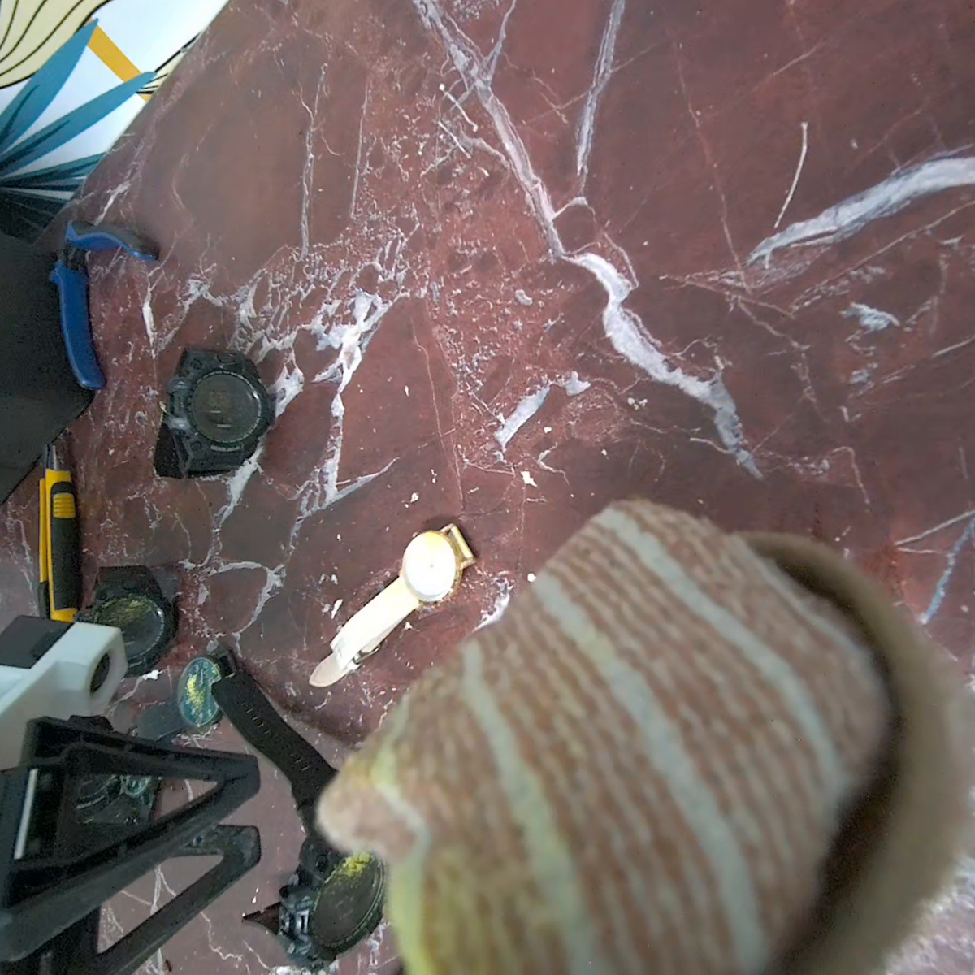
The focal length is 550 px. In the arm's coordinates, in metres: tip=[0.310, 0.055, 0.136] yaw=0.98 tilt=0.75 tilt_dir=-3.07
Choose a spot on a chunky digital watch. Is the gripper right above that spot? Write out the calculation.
Chunky digital watch: at (214, 414)
Spot straight below the gripper: (694, 661)
Error right in the image ≈ -0.256 m
Error up in the image ≈ 0.105 m
Image right, in the arm's axes = (cos(yaw), sin(yaw)) = (cos(0.98), sin(0.98)) = (0.557, 0.830)
Image up, in the arm's axes = (-sin(yaw), cos(yaw)) = (-0.830, 0.557)
Move = error right · image right + error up · image up = -0.256 · (0.557, 0.830) + 0.105 · (-0.830, 0.557) = (-0.230, -0.154) m
Goal = tip + move = (0.310, 0.055) + (-0.230, -0.154) = (0.080, -0.099) m
Length of the move = √((-0.230)² + (-0.154)²) = 0.277 m
Lined up (within 0.02 m)? 0.277 ≥ 0.02, so no
